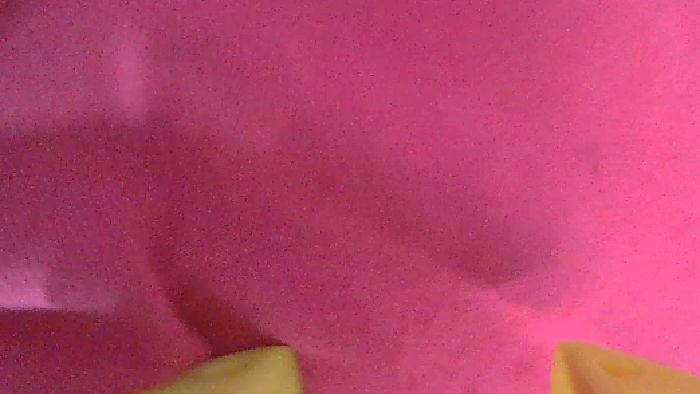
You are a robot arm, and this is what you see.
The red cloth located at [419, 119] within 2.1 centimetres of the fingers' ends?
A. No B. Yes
A
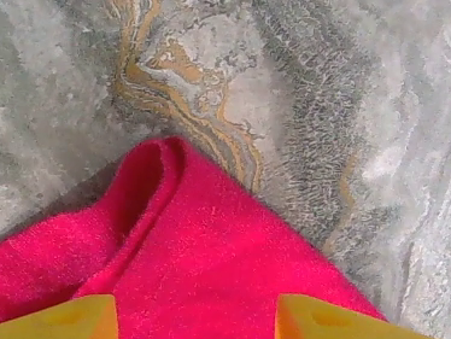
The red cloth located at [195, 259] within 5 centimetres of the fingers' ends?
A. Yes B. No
A
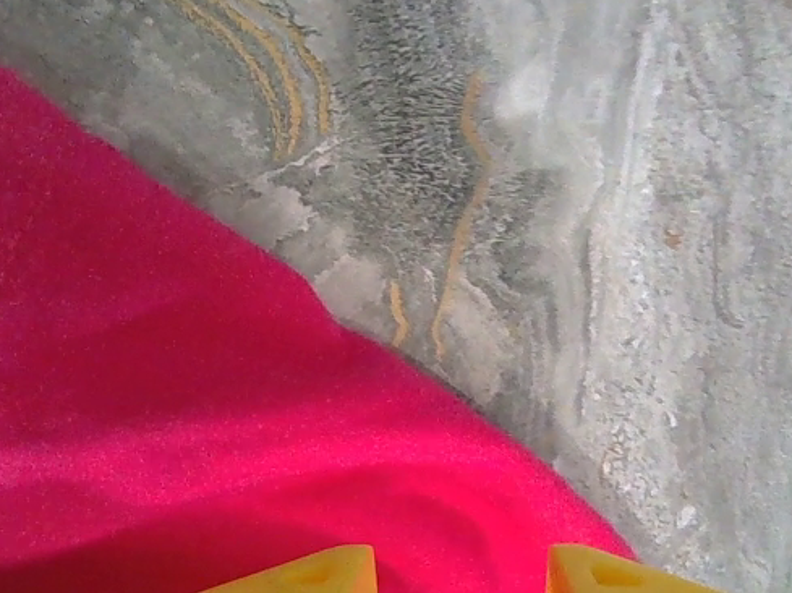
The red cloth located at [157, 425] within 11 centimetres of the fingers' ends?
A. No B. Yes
B
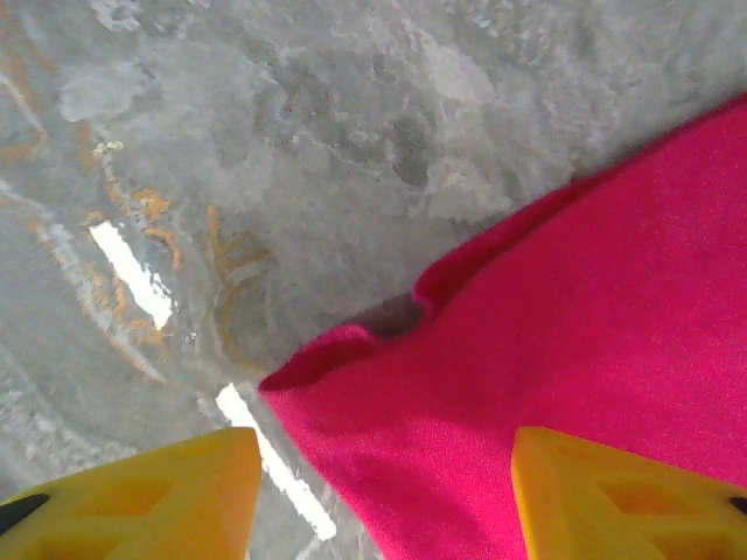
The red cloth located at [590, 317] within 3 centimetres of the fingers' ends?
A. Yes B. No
B
